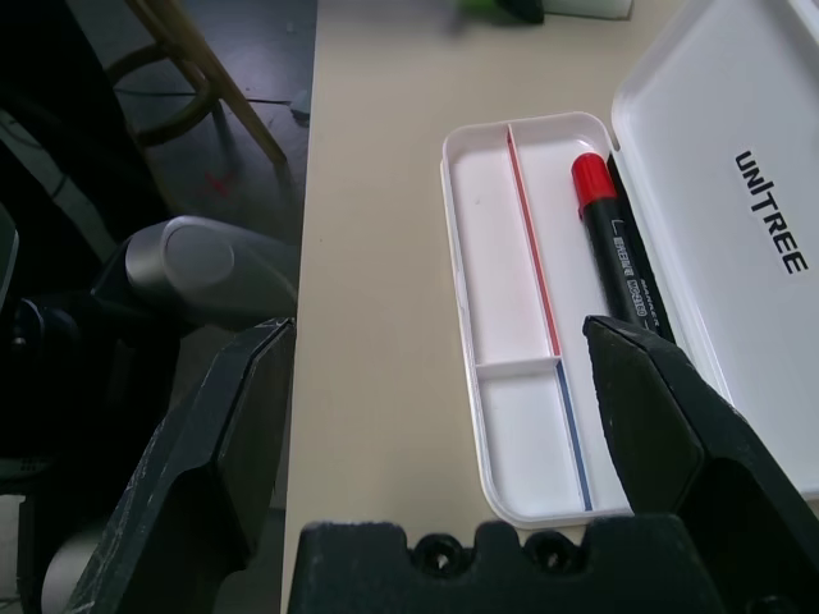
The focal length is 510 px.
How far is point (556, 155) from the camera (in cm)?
26.6
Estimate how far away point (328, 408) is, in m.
0.221
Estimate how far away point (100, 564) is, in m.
0.063
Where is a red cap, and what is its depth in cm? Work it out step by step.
Location: (593, 179)
Edges: (576, 187), (609, 176)
Apparent size = √((609 - 576)² + (187 - 176)²) = 35 px
True size ≈ 1.6 cm
Distance = focal length × true size / apparent size = 510 × 1.6 / 35 = 23.3 cm
